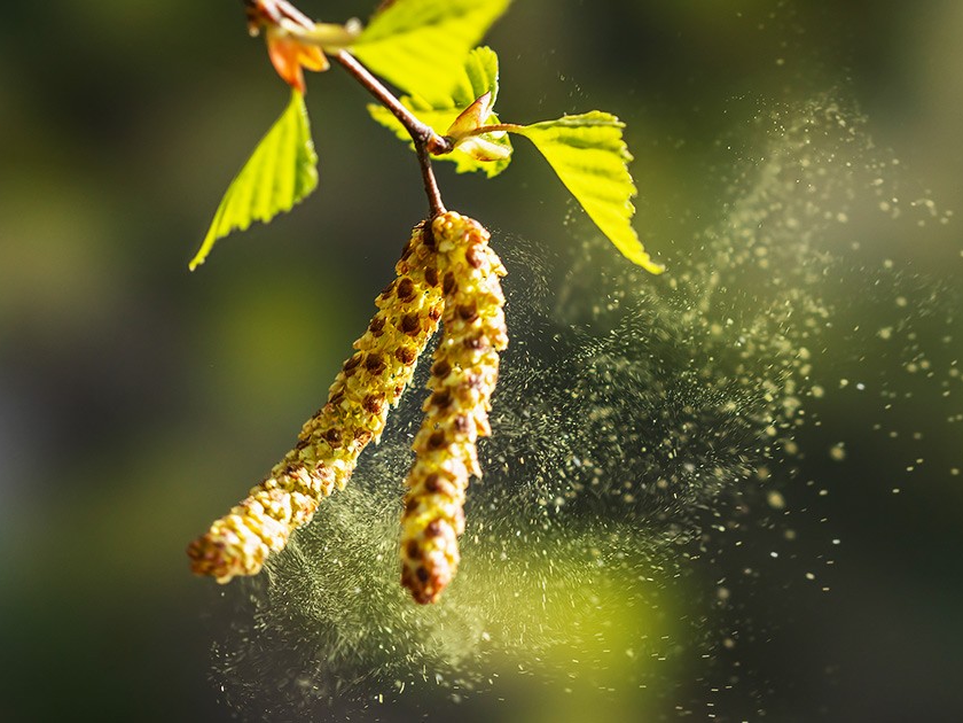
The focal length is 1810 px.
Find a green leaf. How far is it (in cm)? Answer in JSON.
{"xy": [267, 178], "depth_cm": 23.3}
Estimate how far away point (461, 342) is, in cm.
24.4
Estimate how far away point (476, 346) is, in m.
0.244
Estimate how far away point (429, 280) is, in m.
0.256
